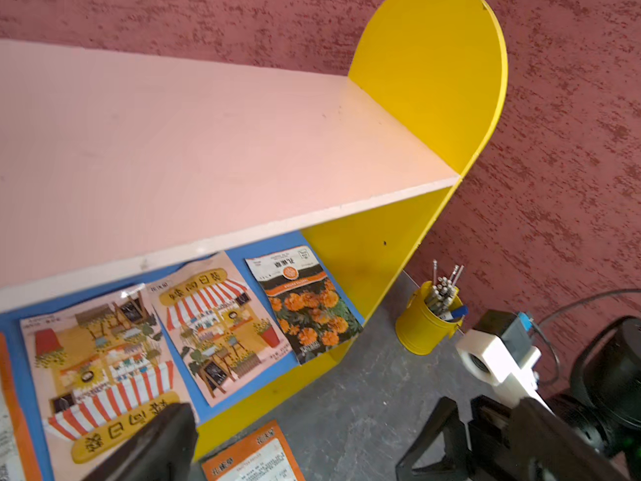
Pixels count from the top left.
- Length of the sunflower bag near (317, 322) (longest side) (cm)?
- 16.7 centimetres
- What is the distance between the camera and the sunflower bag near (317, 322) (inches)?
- 18.6 inches
